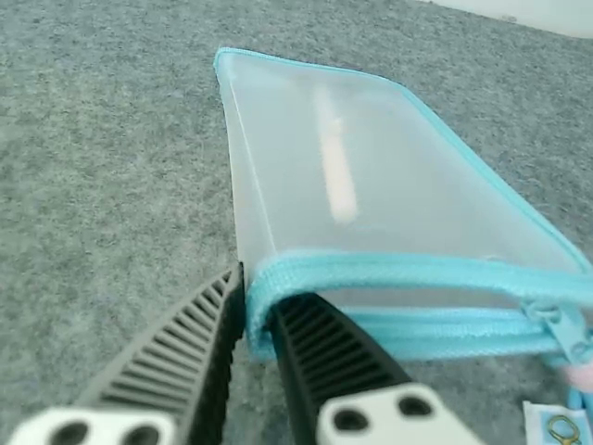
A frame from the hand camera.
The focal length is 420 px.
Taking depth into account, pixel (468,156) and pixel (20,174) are 24.7 centimetres apart.
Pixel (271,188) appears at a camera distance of 21.3 centimetres.
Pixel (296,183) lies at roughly 21.9 centimetres from the camera.
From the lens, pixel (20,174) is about 20.9 centimetres away.
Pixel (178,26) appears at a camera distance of 28.9 centimetres.
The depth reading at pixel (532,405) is 19.0 centimetres.
